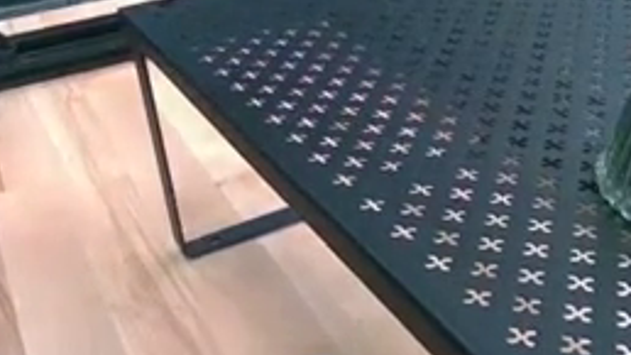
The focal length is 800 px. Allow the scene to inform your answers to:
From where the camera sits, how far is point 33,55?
699 mm

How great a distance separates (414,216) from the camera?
21.4 centimetres

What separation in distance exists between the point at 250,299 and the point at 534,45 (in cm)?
18.9

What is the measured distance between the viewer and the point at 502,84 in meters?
0.283

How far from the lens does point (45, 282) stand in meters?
0.433

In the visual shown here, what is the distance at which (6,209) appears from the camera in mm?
507

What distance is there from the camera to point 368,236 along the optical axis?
0.208 m

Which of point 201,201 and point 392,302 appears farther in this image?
point 201,201

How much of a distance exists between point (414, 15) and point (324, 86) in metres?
0.078

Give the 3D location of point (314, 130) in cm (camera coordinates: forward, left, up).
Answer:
(26.3, 0.0, 1.5)

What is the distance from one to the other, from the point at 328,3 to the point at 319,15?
0.015 meters

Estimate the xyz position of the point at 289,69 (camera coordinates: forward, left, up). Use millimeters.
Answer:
(310, 9, 40)

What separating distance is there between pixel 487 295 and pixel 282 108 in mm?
121

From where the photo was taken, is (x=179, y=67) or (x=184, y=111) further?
(x=184, y=111)

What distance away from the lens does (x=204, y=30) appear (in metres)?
0.355

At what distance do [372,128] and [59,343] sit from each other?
0.217 meters

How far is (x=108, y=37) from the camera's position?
72.9 cm

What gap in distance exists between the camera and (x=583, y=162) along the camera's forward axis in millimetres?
232

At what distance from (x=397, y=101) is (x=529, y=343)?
12.8 cm

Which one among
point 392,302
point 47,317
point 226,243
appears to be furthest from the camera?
point 226,243

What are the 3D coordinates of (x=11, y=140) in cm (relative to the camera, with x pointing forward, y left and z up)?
(59.1, 22.3, 2.6)

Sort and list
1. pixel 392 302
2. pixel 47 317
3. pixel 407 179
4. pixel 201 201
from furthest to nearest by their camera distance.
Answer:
pixel 201 201 → pixel 47 317 → pixel 407 179 → pixel 392 302

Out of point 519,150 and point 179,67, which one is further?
point 179,67
